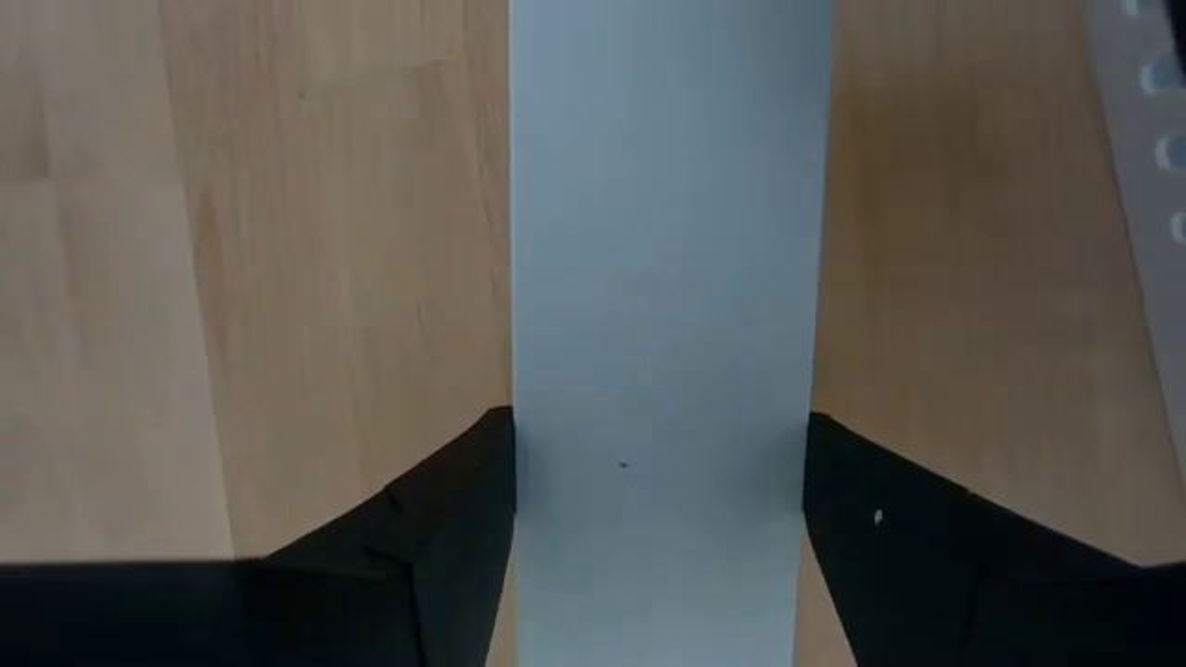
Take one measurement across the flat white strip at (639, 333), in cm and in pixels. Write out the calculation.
Actual span ≈ 5.0 cm
Opposite edges: (512, 333), (814, 333)
Apparent span = 814 - 512 = 302 px
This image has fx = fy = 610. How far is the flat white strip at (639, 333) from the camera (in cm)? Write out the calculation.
Distance from the camera = focal length * actual span / apparent span = 610 * 5.0 / 302 = 10.1 cm
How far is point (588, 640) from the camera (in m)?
0.104
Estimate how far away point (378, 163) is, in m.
0.161
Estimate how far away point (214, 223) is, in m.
0.172
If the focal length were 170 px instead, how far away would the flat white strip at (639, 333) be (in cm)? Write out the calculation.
Distance from the camera = focal length * actual span / apparent span = 170 * 5.0 / 302 = 2.8 cm
